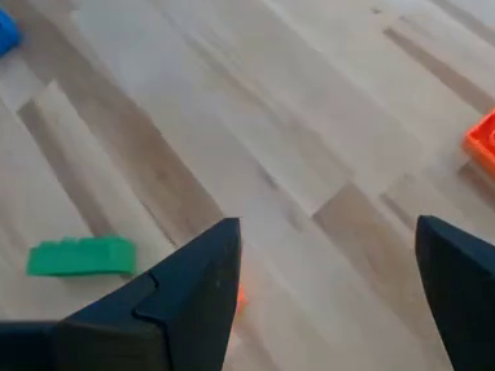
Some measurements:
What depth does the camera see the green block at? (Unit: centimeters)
28.9 cm

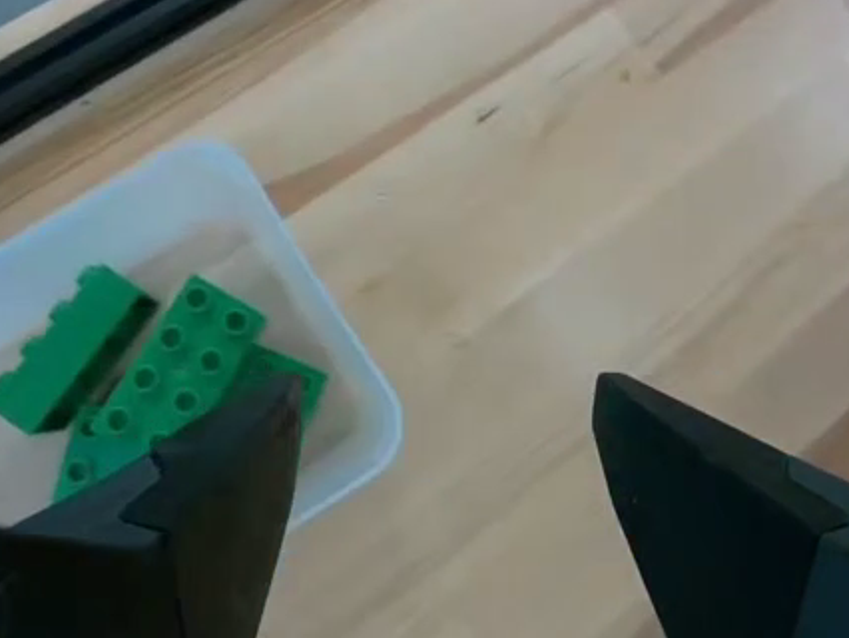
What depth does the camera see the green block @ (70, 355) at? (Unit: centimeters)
23.4 cm

